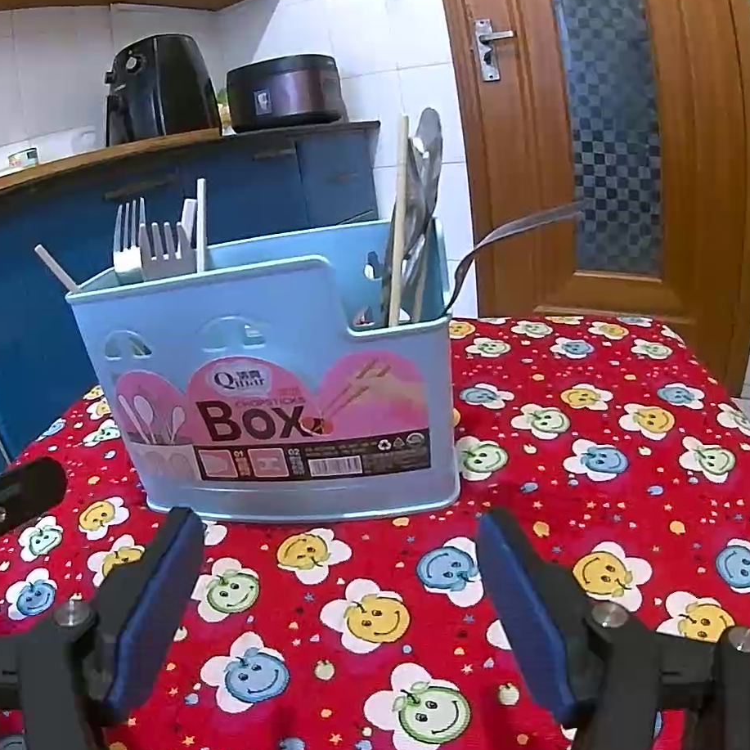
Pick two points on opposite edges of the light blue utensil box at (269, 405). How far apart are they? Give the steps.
Real size ≈ 15.6 cm
Edges: (248, 240), (284, 521)
Size in pixels = √((284 - 248)² + (521 - 240)²) = 283 px
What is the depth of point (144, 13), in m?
1.142
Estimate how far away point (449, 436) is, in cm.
24.7
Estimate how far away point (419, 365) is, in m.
0.223
